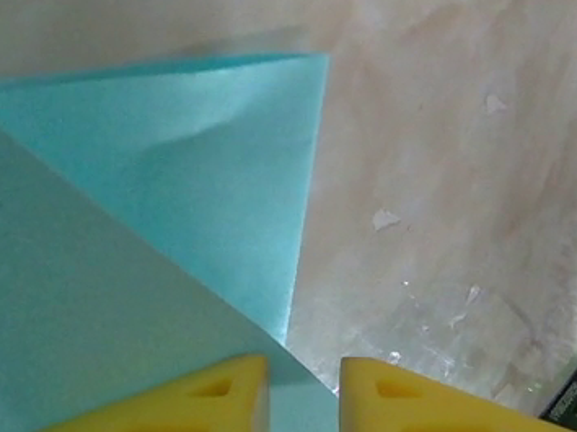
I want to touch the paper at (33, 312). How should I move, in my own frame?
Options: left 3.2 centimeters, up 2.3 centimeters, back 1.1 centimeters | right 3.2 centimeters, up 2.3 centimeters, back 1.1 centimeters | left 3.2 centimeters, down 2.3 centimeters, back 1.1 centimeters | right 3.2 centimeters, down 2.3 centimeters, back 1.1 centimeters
left 3.2 centimeters, up 2.3 centimeters, back 1.1 centimeters
